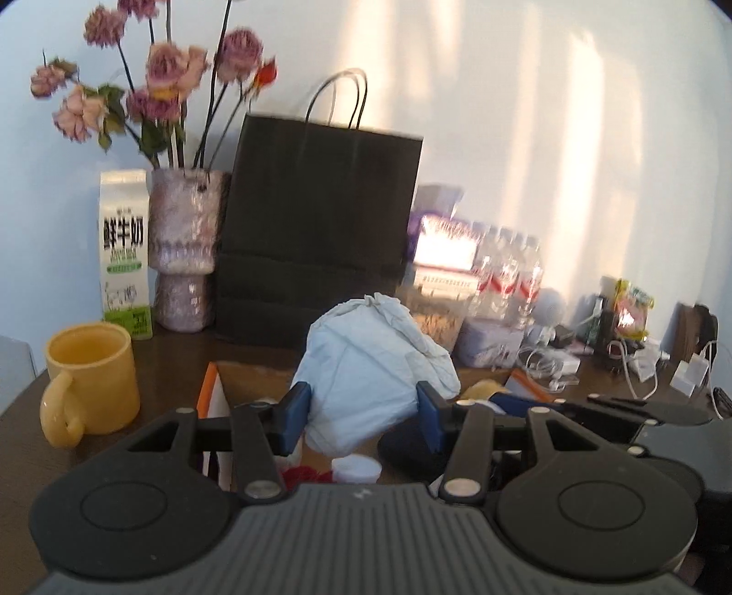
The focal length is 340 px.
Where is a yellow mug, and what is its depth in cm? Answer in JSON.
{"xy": [92, 395], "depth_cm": 22.1}
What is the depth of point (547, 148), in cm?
58.1
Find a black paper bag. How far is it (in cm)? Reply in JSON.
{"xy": [314, 236], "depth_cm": 45.9}
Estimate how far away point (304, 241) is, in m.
0.460
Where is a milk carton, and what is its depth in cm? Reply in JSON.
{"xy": [123, 195], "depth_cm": 34.9}
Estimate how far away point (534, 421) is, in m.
0.083
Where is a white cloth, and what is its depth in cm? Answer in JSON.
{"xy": [367, 356], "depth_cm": 14.9}
